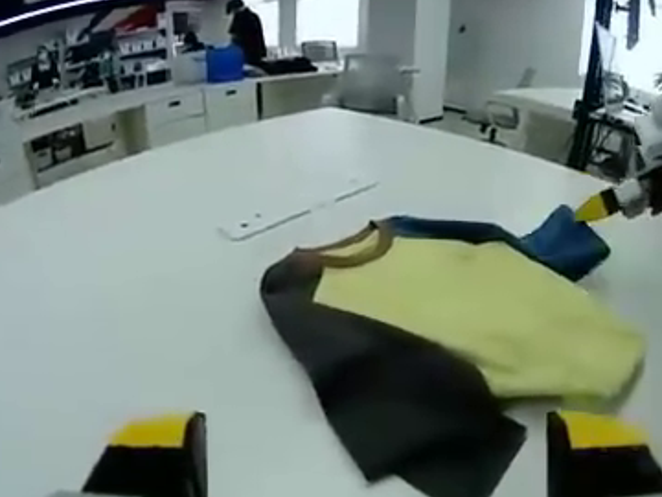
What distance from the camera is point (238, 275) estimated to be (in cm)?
44.0

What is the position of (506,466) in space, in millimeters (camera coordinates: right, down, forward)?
(119, 153, 219)

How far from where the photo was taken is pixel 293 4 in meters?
5.679

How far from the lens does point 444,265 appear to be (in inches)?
17.25

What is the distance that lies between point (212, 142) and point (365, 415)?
867 millimetres

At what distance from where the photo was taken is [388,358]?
0.955 ft

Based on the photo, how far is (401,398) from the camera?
0.870ft

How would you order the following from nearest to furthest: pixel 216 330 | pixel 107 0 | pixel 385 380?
1. pixel 385 380
2. pixel 216 330
3. pixel 107 0

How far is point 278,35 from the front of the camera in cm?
612.1

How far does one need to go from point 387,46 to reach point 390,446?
15.361 feet

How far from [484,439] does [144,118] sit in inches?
93.65

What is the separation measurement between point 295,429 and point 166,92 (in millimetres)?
2489

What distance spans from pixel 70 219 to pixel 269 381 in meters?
0.536

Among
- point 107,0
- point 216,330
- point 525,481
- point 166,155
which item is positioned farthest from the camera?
point 107,0

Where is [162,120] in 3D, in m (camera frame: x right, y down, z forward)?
(-1.027, -0.761, 2.093)

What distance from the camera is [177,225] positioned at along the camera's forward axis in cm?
55.2

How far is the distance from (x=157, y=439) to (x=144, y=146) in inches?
97.73

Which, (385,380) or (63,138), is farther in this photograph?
(63,138)

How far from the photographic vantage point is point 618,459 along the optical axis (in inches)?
2.68

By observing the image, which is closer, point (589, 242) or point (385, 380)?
point (385, 380)

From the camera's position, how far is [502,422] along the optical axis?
24.8 cm

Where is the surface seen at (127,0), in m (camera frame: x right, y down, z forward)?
(-3.735, -4.323, 5.137)

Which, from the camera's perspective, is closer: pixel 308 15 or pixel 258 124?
pixel 258 124
